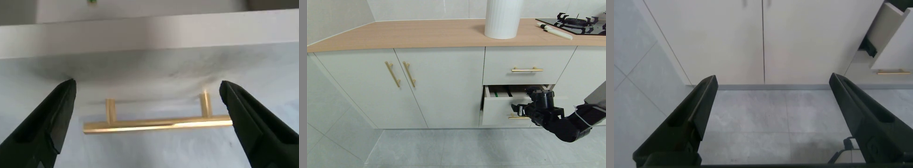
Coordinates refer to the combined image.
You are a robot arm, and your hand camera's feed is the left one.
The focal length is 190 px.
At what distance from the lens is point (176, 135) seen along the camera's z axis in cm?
60.1

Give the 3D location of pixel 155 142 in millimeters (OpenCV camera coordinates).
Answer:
(16, 180, 582)

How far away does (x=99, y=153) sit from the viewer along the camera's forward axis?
55.9 cm

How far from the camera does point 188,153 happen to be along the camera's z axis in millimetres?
596

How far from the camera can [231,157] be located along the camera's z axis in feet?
1.958

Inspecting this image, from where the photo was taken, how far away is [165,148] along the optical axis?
23.19 inches

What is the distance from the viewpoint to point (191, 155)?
59.7cm

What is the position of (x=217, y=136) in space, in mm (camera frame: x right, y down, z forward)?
(211, 162, 601)

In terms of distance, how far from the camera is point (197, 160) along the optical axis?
594mm

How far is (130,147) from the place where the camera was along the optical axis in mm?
560
